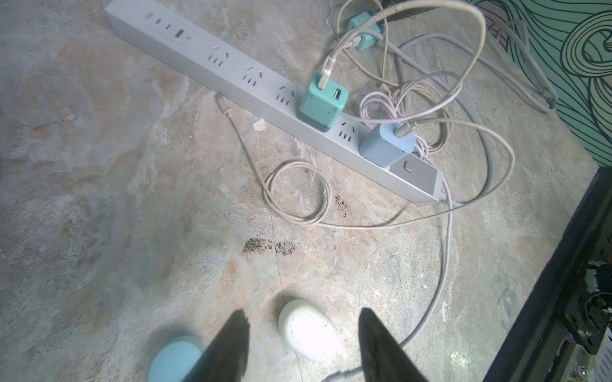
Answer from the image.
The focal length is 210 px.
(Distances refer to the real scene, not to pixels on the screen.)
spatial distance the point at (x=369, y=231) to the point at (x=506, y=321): 0.222 m
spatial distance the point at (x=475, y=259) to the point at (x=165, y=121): 0.433 m
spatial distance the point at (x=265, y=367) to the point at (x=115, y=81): 0.328 m
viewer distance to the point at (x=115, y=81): 0.239 m
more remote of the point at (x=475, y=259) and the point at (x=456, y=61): The point at (x=456, y=61)
